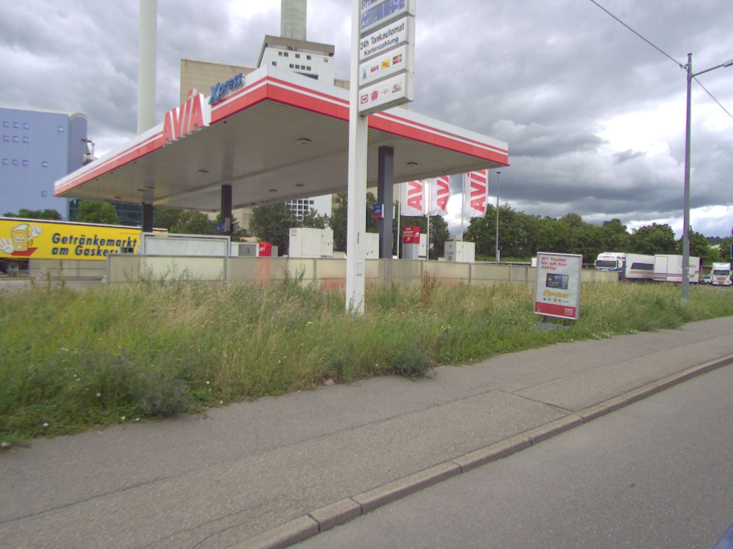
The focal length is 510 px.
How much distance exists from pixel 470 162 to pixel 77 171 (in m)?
19.3

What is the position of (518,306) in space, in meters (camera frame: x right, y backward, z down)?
(3.25, -11.00, 0.65)

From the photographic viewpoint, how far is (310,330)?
6540 millimetres

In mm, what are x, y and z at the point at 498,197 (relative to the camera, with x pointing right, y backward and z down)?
(9793, -37808, -5517)

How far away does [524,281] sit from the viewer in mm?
16284

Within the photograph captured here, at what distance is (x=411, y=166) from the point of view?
64.1 feet

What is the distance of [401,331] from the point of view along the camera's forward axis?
23.7ft

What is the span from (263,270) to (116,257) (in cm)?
328

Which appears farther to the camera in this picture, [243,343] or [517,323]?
[517,323]

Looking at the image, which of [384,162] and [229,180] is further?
[229,180]

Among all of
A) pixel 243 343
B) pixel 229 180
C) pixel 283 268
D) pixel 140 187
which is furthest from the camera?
pixel 140 187

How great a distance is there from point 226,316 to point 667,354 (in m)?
7.24

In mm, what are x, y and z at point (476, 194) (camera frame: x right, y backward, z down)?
(8295, -38542, -5832)

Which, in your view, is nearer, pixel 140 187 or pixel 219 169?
pixel 219 169

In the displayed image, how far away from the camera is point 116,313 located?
23.2 ft

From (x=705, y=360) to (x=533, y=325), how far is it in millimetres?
2630

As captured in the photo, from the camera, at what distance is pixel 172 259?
10722mm

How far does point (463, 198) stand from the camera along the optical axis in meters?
38.2

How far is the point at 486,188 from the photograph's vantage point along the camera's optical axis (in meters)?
38.4

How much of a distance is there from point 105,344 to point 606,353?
7451 millimetres

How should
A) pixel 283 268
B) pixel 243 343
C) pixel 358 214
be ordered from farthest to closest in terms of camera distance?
pixel 283 268, pixel 358 214, pixel 243 343

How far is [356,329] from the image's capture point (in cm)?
665

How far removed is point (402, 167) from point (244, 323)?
14050mm
